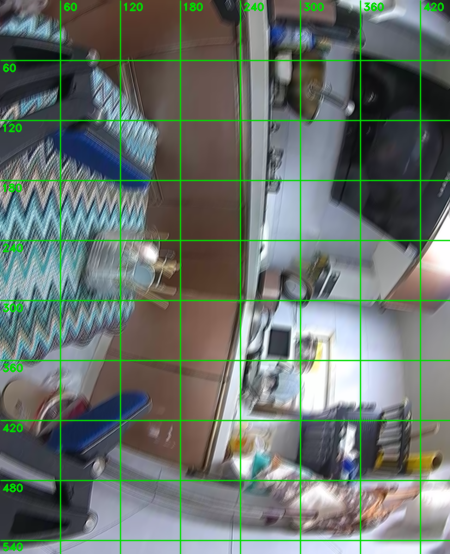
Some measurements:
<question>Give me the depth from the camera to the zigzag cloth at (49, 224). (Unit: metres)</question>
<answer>Around 0.328 m.</answer>
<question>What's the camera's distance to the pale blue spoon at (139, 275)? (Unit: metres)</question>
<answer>Around 0.464 m.</answer>
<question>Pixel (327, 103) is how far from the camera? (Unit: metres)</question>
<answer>Around 0.848 m.</answer>
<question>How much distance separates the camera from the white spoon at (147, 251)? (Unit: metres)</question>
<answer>Around 0.465 m.</answer>
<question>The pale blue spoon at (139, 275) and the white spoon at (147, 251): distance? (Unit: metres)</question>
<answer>Around 0.050 m.</answer>
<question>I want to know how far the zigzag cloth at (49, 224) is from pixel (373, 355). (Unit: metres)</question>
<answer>Around 2.090 m.</answer>
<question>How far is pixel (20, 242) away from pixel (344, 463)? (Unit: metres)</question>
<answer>Around 1.277 m.</answer>
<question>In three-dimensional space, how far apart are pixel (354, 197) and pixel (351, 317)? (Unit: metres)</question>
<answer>Around 1.100 m.</answer>
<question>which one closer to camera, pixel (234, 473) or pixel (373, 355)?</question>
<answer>Pixel (234, 473).</answer>
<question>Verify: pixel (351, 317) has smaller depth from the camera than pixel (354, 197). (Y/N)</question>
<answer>N.</answer>
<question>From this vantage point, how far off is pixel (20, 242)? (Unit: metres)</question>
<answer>Around 0.269 m.</answer>
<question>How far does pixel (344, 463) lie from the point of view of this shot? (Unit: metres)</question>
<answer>Around 0.694 m.</answer>
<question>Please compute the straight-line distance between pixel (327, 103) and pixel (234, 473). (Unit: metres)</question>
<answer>Around 1.636 m.</answer>
